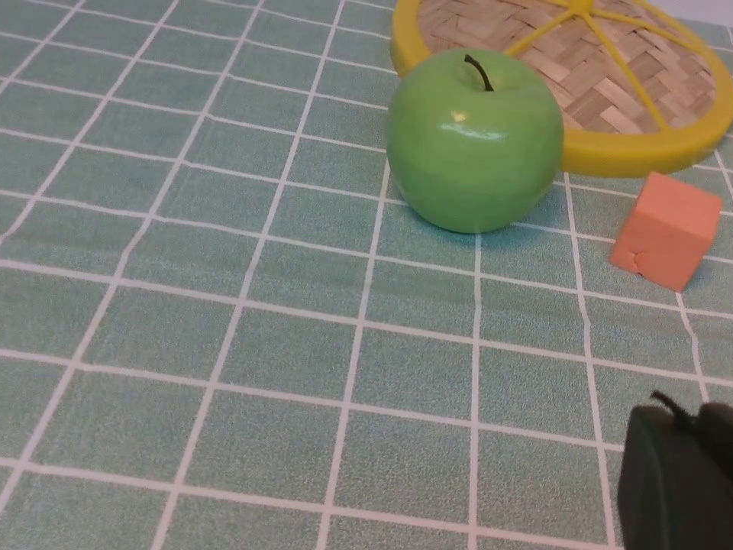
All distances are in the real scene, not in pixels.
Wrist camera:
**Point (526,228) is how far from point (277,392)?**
15.3 centimetres

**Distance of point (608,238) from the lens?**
33.6 centimetres

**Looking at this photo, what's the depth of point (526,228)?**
33.3 centimetres

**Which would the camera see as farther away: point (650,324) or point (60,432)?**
point (650,324)

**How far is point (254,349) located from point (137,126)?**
15.1 centimetres

